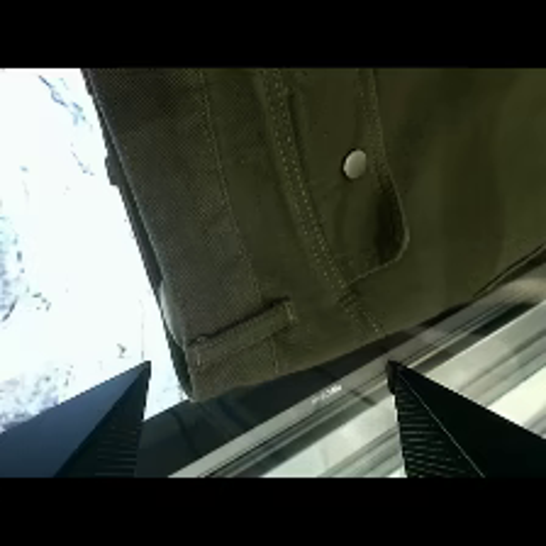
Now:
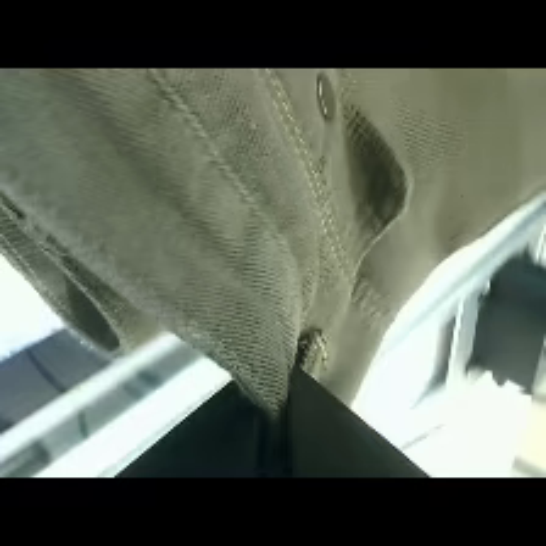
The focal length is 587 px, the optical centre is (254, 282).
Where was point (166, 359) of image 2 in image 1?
[291, 431]
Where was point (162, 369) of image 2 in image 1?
[286, 440]
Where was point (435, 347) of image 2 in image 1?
out of view
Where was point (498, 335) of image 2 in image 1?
out of view
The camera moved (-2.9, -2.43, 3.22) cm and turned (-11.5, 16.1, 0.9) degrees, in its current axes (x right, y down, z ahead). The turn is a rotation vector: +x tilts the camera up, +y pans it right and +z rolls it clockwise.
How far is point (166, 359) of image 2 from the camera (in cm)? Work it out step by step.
In image 1: (291, 431)
Lens distortion: small
Corrected for the turn = (291, 431) rotated by (11.5, -16.1, -0.9) degrees = (126, 312)
Disparity in y = 312 − 359 = -47 px
Pixels from centre = 312 − 282 = 30 px
Depth = (focal length × move down − pixels from centre × move ahead) ÷ disparity = (587 × (-2.43) − 30 × 3.22) ÷ (-47) = (-1426.41 − 96.6) ÷ (-47) = -1523.01 ÷ (-47) = 32.4 cm
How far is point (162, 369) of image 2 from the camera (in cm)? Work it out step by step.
In image 1: (286, 440)
Lens distortion: small
Corrected for the turn = (286, 440) rotated by (11.5, -16.1, -0.9) degrees = (121, 321)
Disparity in y = 321 − 369 = -48 px
Pixels from centre = 321 − 282 = 39 px
Depth = (focal length × move down − pixels from centre × move ahead) ÷ disparity = (587 × (-2.43) − 39 × 3.22) ÷ (-48) = (-1426.41 − 125.58) ÷ (-48) = -1551.99 ÷ (-48) = 32.3 cm
